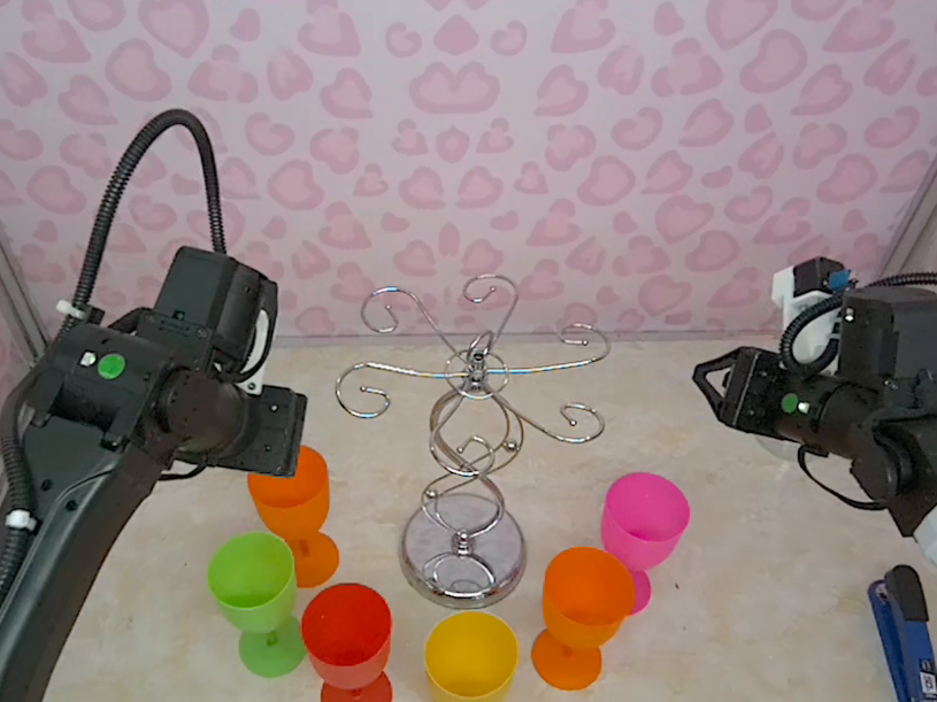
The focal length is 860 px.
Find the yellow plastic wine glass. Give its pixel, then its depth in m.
(471, 657), 0.814 m
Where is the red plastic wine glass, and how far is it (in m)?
(353, 631), 0.795 m
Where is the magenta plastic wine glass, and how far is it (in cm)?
(644, 517), 89.7 cm
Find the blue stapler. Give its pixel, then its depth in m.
(900, 600), 0.920 m
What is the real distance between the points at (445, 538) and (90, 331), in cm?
57.6
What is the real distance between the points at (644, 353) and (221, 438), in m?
0.801
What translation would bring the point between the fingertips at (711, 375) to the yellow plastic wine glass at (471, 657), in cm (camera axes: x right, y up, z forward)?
-21.6, -26.6, 2.9
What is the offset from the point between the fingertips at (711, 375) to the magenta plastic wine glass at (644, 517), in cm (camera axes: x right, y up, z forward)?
-3.0, -14.4, 11.3
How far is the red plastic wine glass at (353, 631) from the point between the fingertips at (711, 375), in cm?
40.3
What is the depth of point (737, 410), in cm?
67.9
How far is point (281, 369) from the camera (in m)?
1.207
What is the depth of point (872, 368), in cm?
58.7
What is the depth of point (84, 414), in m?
0.465
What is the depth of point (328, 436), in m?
1.116
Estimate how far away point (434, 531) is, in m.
0.979
